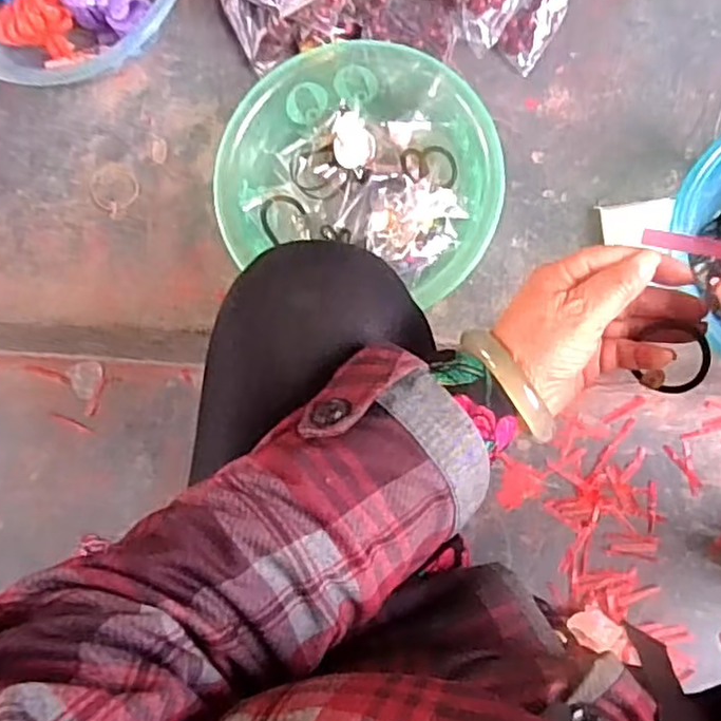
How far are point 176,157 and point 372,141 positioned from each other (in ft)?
0.64

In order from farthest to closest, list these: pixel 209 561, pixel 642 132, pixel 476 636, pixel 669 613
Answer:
1. pixel 669 613
2. pixel 642 132
3. pixel 476 636
4. pixel 209 561

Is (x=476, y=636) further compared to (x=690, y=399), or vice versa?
(x=690, y=399)

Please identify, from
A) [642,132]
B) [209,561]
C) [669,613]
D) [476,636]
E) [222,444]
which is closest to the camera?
[209,561]

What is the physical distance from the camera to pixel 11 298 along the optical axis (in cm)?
72.5

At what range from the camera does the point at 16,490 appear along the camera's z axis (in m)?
0.90

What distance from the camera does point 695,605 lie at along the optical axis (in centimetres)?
71.4

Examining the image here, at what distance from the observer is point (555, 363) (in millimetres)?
353

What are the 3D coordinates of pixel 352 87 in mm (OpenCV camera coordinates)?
(-4, -240, 651)

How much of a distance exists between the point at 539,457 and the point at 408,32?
452 mm

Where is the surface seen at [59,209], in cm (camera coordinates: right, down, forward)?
(-27.9, -13.9, 72.1)

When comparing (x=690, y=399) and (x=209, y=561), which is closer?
(x=209, y=561)

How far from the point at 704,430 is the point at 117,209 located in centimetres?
64.8

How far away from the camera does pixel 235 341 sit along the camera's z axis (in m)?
0.41

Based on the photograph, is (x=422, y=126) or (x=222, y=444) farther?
(x=422, y=126)

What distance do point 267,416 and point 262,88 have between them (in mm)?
361

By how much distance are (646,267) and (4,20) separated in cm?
63.4

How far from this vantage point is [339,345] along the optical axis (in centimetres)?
38.4

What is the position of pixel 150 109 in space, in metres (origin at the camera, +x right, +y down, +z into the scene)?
(-0.194, -0.234, 0.719)

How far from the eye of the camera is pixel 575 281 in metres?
0.37

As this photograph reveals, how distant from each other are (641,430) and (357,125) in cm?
43.8

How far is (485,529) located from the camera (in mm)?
777

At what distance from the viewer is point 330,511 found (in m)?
0.32
